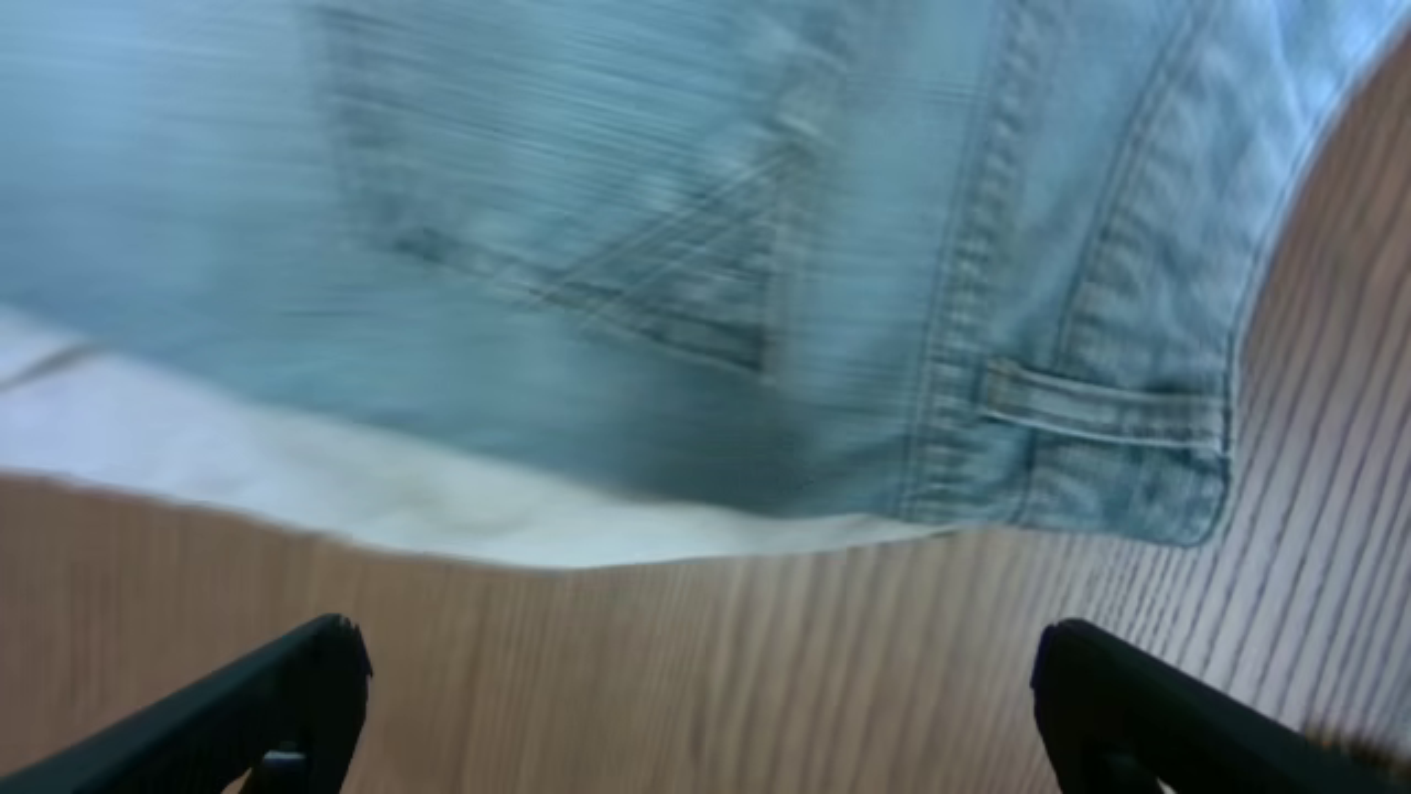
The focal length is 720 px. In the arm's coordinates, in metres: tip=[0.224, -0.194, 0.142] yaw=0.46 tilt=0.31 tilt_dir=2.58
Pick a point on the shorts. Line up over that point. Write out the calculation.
Shorts: pixel (660, 199)
Where the gripper would land: (757, 483)
Offset right in the picture ~ -0.023 m
Offset up in the picture ~ 0.067 m
Picture right, in the arm's axes = (cos(yaw), sin(yaw)) = (cos(0.46), sin(0.46)) = (0.896, 0.444)
Picture up, in the arm's axes = (-sin(yaw), cos(yaw)) = (-0.444, 0.896)
Move = offset right * picture right + offset up * picture up = -0.023 * (0.896, 0.444) + 0.067 * (-0.444, 0.896) = (-0.050, 0.050) m
New position = tip + move = (0.224, -0.194) + (-0.050, 0.050) = (0.174, -0.144) m
Length of the move = sqrt((-0.050)**2 + 0.050**2) = 0.071 m
Lined up to begin with (within 0.02 m)? 0.071 >= 0.02, so no
